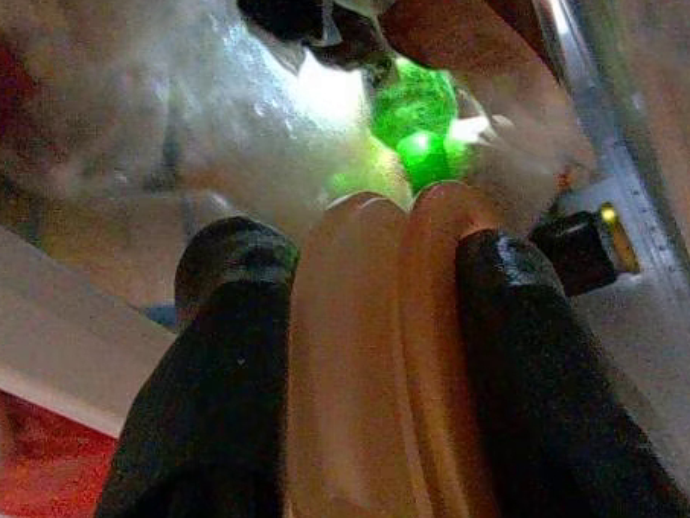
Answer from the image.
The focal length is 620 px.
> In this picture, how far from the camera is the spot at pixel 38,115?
0.340 metres
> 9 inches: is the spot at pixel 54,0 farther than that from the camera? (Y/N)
Y
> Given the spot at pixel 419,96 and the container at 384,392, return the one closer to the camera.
The container at 384,392
